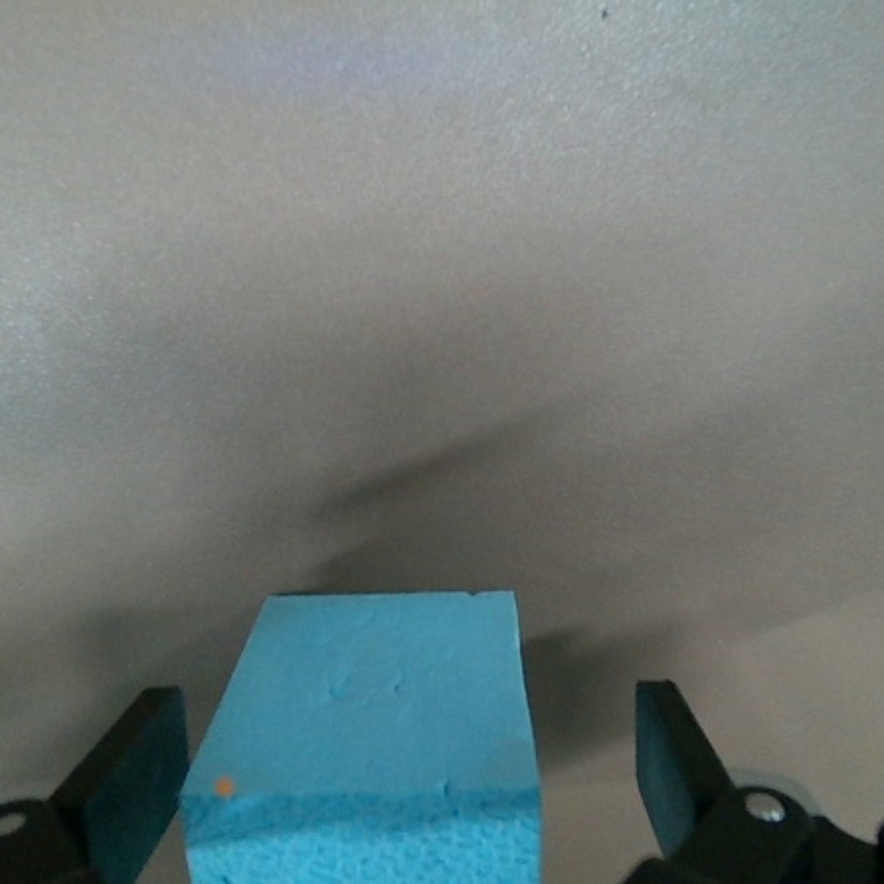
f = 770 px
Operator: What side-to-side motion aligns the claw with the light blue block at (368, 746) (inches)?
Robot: 0.2 inches to the left
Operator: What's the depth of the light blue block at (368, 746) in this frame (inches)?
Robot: 5.1 inches
